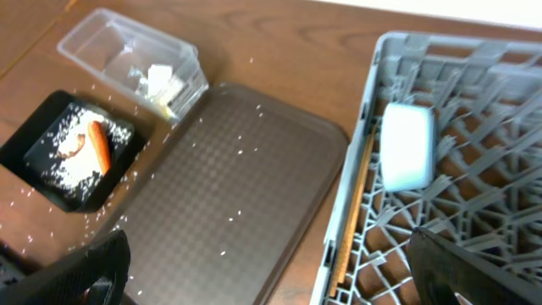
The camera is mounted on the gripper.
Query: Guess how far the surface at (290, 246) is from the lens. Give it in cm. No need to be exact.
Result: 40 cm.
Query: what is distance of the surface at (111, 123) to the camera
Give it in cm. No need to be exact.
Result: 57 cm.
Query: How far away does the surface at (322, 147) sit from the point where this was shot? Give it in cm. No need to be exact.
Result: 46 cm.
